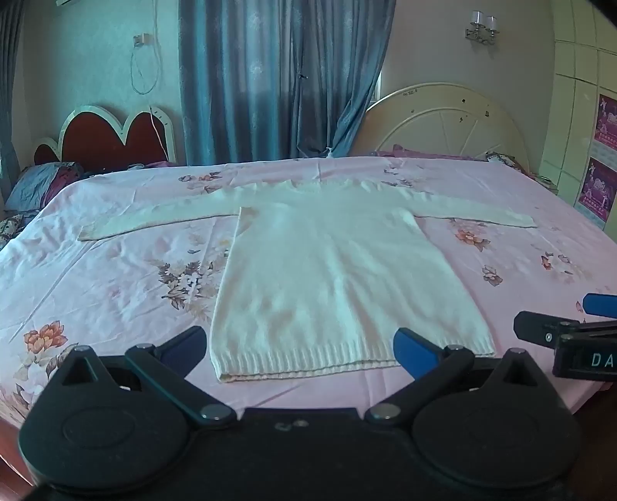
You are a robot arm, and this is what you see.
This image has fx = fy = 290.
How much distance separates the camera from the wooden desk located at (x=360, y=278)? not found
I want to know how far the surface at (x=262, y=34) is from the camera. around 4.6 feet
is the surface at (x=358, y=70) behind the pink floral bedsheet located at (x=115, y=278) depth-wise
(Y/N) Y
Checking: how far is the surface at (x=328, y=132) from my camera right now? around 6.1 feet
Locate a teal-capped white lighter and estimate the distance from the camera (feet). no teal-capped white lighter in this image
